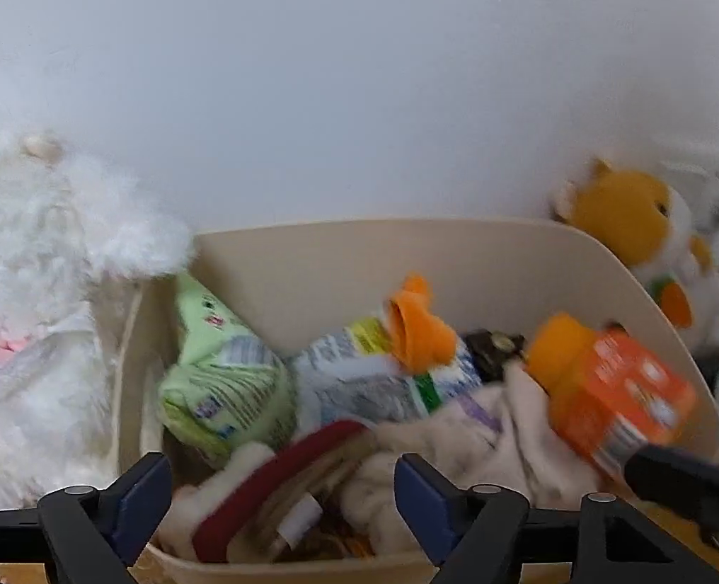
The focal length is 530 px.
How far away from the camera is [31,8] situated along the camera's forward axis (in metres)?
0.21

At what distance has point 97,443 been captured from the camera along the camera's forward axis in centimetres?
22.8

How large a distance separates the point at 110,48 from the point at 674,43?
0.39 metres

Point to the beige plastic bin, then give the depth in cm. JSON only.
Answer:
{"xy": [428, 243], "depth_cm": 35.2}

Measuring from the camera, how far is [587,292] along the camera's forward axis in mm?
355

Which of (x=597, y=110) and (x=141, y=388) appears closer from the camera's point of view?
(x=141, y=388)

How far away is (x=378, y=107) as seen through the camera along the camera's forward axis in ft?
1.01

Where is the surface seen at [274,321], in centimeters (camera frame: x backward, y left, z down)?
(-36.0, 5.8, 2.0)

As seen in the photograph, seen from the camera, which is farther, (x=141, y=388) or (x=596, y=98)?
(x=596, y=98)

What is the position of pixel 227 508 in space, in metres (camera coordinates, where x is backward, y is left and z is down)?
(-0.221, 0.058, 0.098)

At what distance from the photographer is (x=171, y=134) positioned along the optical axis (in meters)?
0.28

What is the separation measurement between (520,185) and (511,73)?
0.294 ft

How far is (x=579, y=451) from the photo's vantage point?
22.4cm

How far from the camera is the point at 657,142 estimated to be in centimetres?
38.2

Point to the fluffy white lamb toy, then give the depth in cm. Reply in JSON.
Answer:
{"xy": [18, 313], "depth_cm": 20.1}

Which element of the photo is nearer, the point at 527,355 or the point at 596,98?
the point at 527,355

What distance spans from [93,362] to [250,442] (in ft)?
0.29

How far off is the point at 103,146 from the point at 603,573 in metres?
0.30

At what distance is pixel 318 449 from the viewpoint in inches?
10.07
